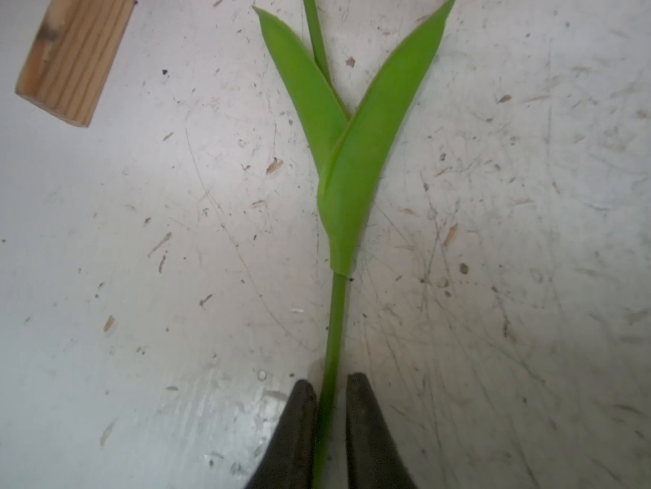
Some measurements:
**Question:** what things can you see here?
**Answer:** a green stem with two leaves, a piece of wood in the corner, and dark gripper fingers at the bottom.

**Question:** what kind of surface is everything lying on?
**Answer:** it's a whitish surface with scratches and bits of brown debris on it.

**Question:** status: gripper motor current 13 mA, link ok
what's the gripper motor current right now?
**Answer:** 13 mA

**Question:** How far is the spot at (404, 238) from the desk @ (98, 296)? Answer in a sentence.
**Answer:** My estimate is 13.2 centimeters.

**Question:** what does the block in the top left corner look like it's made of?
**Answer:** wood

